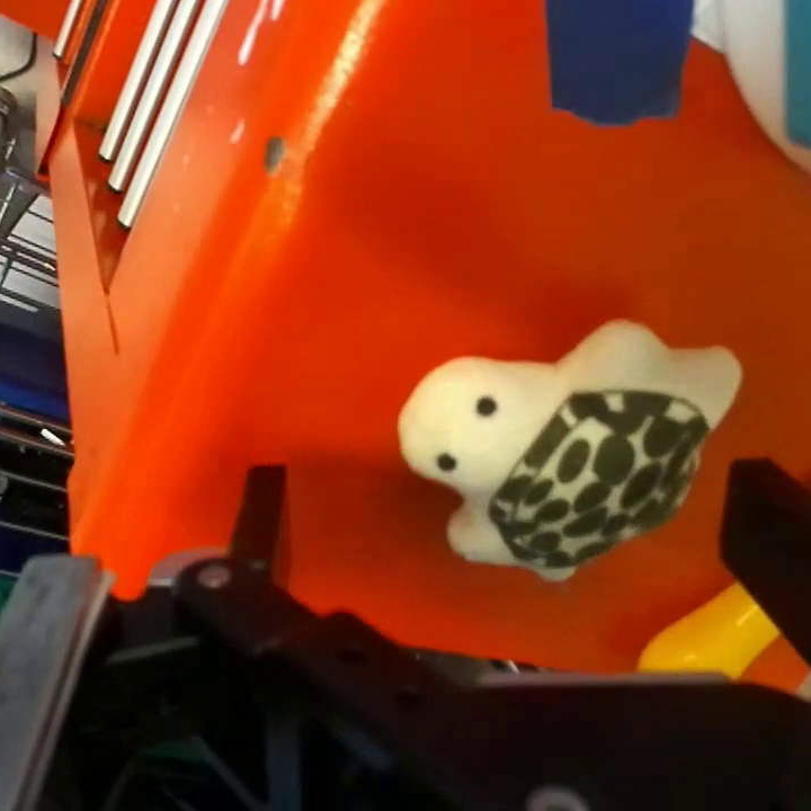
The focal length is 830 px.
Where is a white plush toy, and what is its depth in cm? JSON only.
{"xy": [480, 422], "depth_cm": 17.1}
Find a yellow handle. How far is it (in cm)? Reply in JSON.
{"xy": [706, 635], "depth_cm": 23.3}
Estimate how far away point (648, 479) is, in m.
0.181
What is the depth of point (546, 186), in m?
0.156
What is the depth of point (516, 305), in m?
0.168
